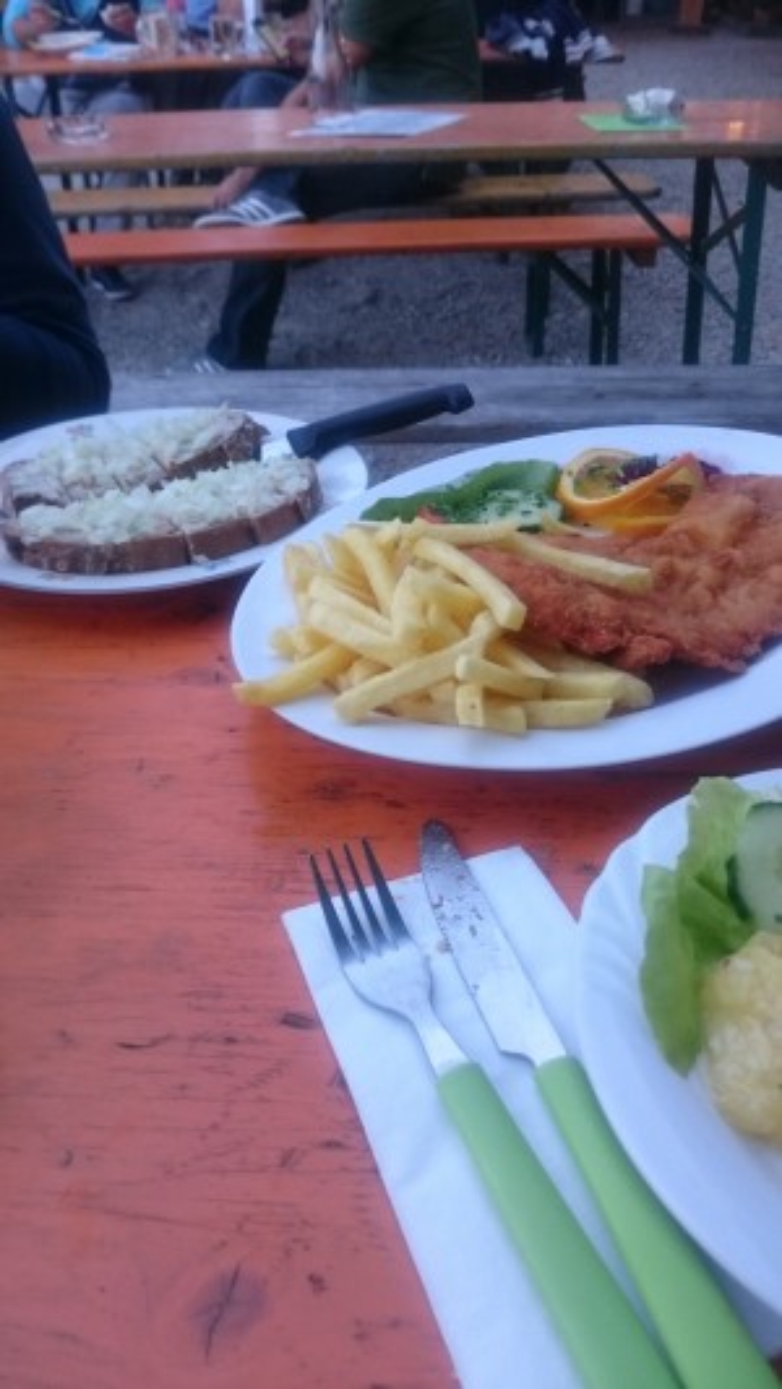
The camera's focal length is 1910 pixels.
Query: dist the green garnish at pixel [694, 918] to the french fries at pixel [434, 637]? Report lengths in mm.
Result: 182 millimetres
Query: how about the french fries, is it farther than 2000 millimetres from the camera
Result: no
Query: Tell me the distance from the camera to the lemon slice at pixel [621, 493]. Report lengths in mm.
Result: 882 millimetres
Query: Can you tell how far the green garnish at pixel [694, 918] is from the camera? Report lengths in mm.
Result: 614 millimetres
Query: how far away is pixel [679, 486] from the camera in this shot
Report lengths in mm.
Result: 888 millimetres
